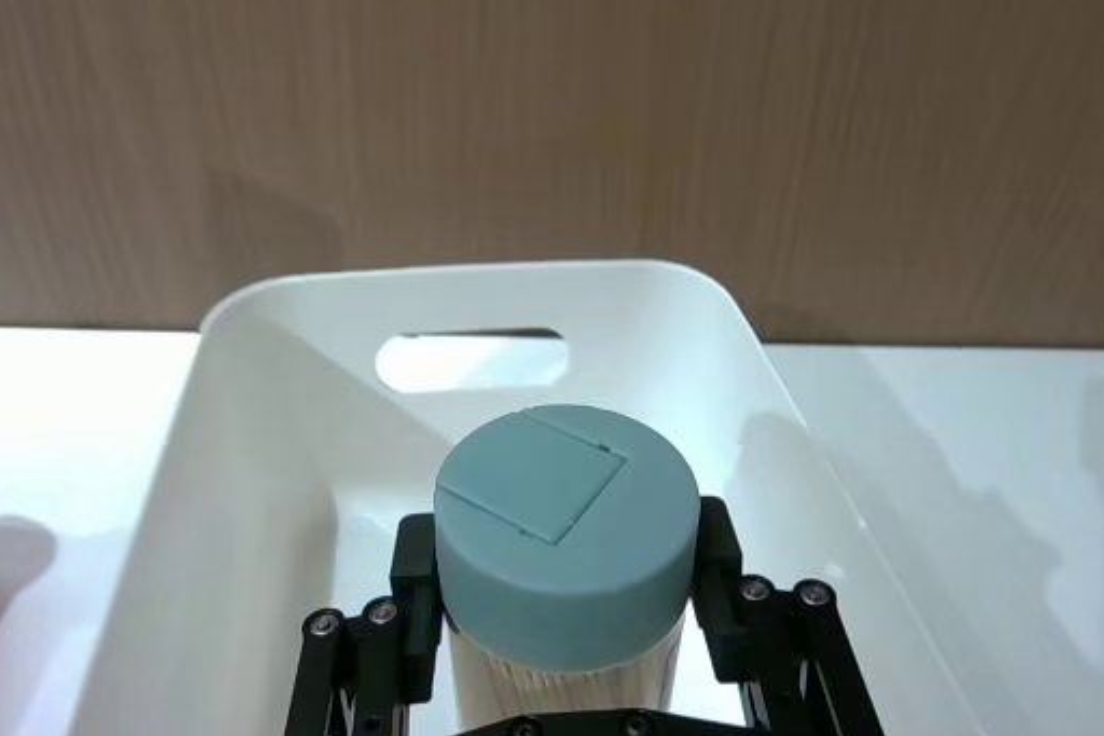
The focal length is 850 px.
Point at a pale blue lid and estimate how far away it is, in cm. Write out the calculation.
Pixel: (563, 503)
Edge pixels: (566, 406), (566, 670)
Span in pixels = 670 - 406 = 264 px
Real span: about 4.4 cm
Depth = focal length * real span / span in pixels = 850 * 4.4 / 264 = 14.2 cm
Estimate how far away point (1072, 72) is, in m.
0.395
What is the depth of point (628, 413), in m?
0.364
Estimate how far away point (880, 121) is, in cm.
41.2
